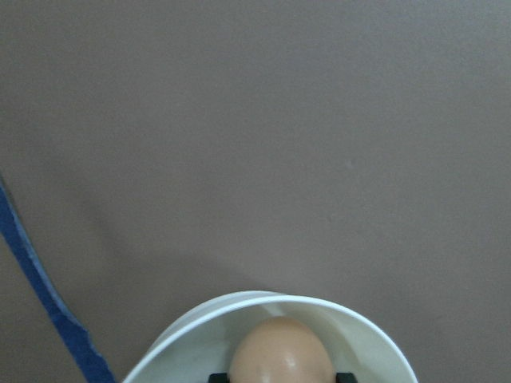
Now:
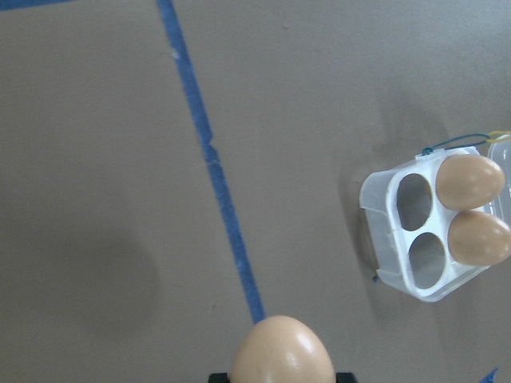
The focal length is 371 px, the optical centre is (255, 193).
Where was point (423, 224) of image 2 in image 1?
out of view
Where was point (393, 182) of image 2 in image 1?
out of view
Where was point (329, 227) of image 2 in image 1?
out of view
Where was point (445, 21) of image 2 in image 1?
out of view
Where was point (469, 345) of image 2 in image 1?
out of view
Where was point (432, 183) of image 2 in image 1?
out of view
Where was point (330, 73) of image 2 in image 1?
out of view
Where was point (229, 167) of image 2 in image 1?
out of view
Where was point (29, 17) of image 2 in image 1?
out of view
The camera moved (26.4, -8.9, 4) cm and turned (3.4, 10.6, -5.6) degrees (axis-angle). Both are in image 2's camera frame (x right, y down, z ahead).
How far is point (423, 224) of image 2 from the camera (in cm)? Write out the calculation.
In image 1: out of view, so can't triangulate
Depth by eye: about 28.4 cm
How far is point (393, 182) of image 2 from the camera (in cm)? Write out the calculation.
In image 1: out of view, so can't triangulate
Depth by eye: about 26.7 cm
